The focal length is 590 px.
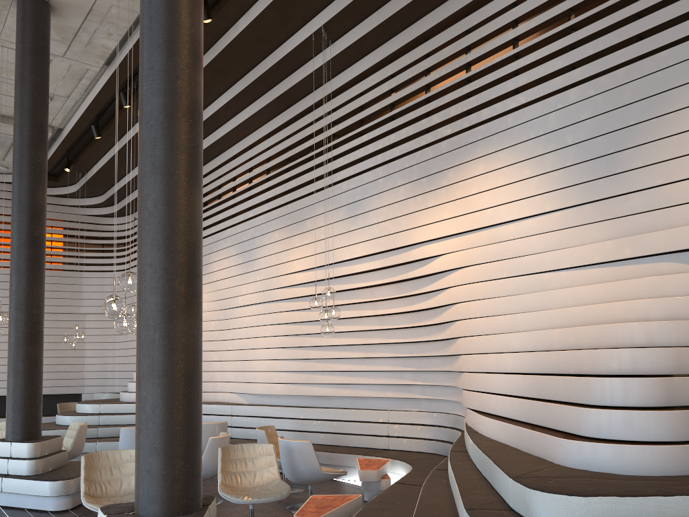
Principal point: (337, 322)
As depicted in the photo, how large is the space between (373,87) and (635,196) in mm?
3966

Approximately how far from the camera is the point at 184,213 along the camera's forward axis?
11.2ft

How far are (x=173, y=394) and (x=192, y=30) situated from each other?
84.6 inches

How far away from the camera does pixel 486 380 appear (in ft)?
17.8

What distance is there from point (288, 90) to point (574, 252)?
5.06 metres

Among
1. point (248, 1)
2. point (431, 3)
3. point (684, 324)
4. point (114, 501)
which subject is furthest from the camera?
point (248, 1)

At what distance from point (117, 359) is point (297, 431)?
25.1 ft

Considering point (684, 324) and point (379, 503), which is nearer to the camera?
point (684, 324)

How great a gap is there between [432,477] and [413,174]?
11.2 ft

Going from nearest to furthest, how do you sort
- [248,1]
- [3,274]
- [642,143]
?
[642,143]
[248,1]
[3,274]

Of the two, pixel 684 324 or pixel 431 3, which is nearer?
pixel 684 324

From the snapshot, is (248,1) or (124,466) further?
(248,1)

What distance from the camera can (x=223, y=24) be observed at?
7692 mm

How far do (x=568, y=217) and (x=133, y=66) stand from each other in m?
6.78

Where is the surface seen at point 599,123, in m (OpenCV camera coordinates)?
(2.20, -1.67, 4.98)

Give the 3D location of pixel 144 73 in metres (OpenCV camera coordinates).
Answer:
(-1.13, -1.46, 3.47)

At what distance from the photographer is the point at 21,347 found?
6.82 m

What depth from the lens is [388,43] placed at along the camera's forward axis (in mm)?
7111

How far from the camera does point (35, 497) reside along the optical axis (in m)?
6.41

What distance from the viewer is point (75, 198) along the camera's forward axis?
14.8m

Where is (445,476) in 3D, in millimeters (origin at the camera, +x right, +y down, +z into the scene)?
(930, 1334, 5135)

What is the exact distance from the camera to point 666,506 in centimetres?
275

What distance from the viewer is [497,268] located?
5.76 metres
